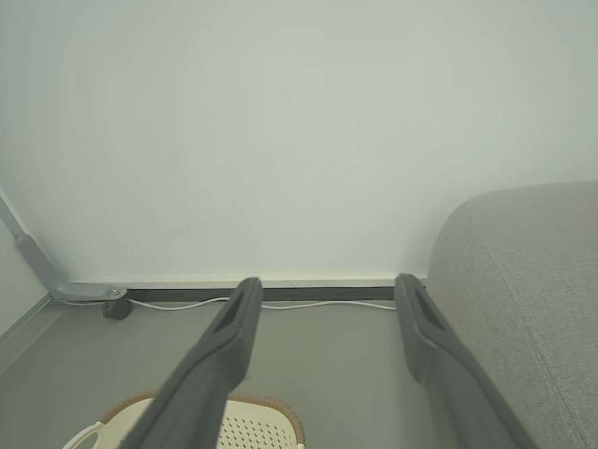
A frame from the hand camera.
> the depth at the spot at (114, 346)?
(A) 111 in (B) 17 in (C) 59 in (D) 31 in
(D) 31 in
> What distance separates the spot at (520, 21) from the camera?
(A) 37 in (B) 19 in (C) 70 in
(B) 19 in
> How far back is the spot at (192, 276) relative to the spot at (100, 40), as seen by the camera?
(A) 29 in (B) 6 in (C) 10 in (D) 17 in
(C) 10 in
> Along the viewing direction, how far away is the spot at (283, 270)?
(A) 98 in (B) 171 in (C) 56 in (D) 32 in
(D) 32 in
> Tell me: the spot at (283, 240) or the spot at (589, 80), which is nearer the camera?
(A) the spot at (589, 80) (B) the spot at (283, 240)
(A) the spot at (589, 80)
